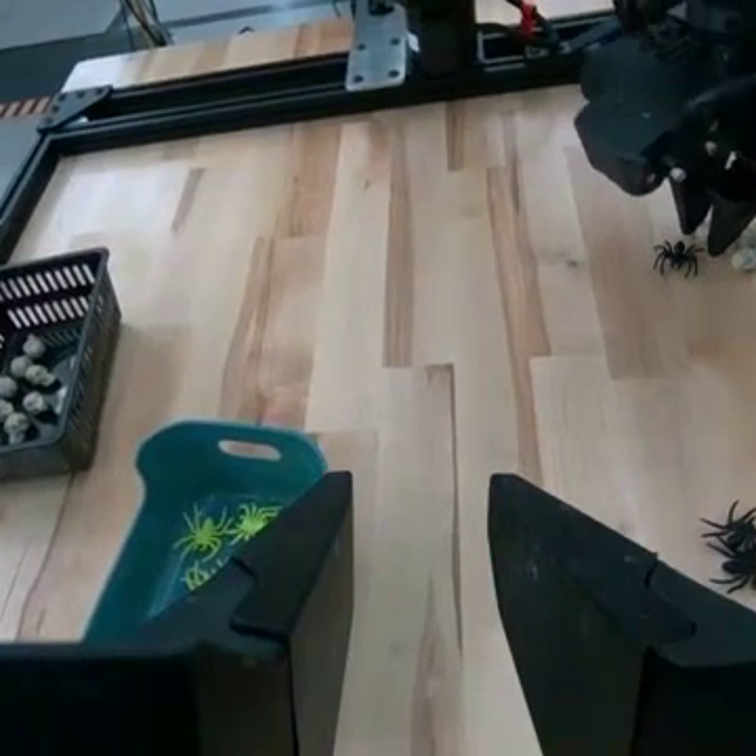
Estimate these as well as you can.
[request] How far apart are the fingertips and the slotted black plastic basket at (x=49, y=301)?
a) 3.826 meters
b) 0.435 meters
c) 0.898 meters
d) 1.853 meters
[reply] b
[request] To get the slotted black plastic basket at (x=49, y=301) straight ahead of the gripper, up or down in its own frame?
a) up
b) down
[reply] b
